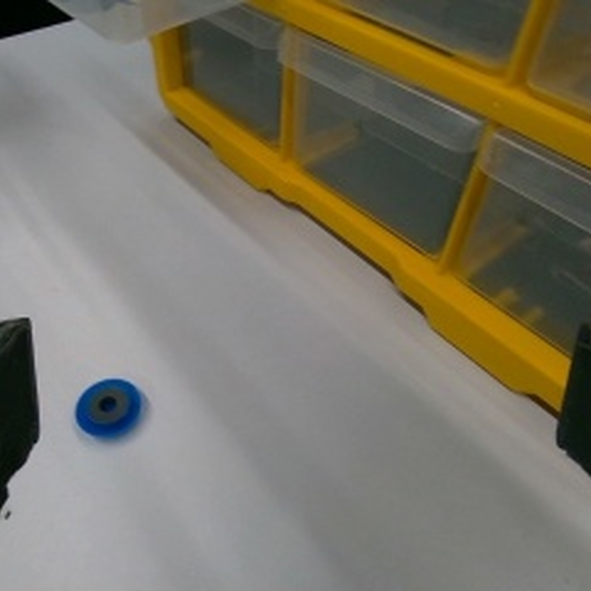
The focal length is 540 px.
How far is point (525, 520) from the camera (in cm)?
20.4
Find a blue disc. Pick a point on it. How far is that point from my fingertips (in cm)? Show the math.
Where the fingertips would meet: at (285, 326), depth ≈ 11.2 cm
Blue disc: at (112, 400), depth ≈ 24.0 cm
Ahead = object depth - fingertip depth = 24.0 - 11.2 = 12.8 cm
Right of the fingertips ≈ -6.7 cm
Down from the fingertips ≈ 4.0 cm
Distance = √(ahead² + right² + down²) = √(12.8² + (-6.7)² + 4.0²) = 15.0 cm
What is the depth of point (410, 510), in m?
0.208
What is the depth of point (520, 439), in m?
0.227
